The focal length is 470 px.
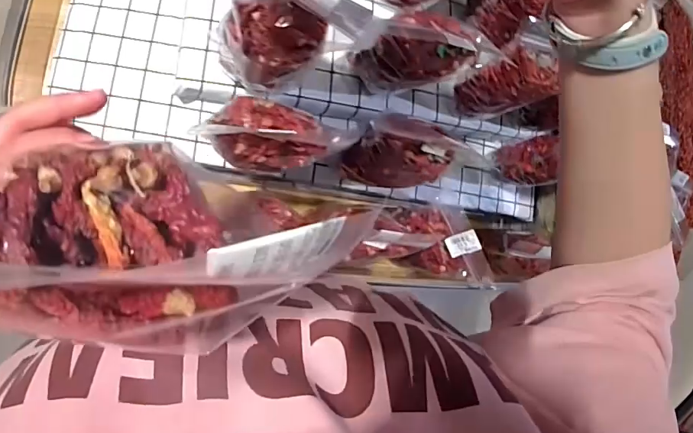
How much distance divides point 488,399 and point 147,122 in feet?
1.623

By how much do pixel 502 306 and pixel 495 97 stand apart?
0.315 meters

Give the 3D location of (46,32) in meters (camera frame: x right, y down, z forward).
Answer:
(-0.431, -0.270, 0.549)

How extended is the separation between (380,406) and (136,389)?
11.5 centimetres

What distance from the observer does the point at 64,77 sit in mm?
489

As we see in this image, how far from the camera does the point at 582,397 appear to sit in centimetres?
23.3

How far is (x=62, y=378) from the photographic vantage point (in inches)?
7.26

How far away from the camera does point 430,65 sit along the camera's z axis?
450 millimetres

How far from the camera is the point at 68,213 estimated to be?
0.116 m

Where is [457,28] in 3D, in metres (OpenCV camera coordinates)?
(0.119, -0.181, 0.437)

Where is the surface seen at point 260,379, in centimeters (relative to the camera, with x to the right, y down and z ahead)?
(-3.6, 7.5, 20.4)

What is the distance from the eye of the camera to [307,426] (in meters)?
0.191

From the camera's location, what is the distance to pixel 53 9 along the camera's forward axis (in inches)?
21.61

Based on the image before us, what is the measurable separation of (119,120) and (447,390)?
0.487 metres

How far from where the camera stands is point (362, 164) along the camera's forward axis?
0.539m

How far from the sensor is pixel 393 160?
479 millimetres
